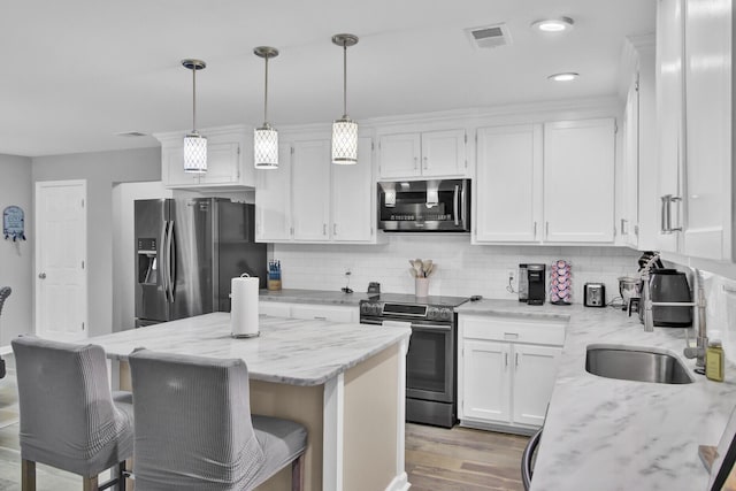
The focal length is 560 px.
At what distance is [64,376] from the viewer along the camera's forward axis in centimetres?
207

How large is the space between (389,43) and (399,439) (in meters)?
2.10

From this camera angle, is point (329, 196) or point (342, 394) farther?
point (329, 196)

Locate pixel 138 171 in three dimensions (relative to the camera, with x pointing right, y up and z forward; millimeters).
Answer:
(-2580, 828, 6270)

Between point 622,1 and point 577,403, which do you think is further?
point 622,1

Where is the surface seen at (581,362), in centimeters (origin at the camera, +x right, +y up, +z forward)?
(91, -50, 238)

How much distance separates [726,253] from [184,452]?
1728mm

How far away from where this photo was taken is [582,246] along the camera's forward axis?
4.25 meters

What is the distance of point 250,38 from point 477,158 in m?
2.11

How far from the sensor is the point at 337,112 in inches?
173

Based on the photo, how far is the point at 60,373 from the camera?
2070mm

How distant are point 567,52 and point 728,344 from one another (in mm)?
1624

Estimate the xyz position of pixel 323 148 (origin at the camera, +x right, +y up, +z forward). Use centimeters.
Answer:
(-39, 85, 489)

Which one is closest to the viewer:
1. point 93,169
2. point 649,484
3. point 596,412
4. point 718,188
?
point 718,188

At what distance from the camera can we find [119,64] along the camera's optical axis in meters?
3.20

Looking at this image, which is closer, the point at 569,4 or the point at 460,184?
the point at 569,4

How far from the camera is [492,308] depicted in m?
4.01

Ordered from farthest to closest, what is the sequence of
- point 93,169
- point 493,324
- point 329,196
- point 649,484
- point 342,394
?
point 93,169 > point 329,196 > point 493,324 > point 342,394 > point 649,484

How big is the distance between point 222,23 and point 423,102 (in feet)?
6.02

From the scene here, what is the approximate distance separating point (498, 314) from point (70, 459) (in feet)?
9.15

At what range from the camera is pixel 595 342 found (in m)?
2.81

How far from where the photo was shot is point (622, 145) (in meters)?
3.85

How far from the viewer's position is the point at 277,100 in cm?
402
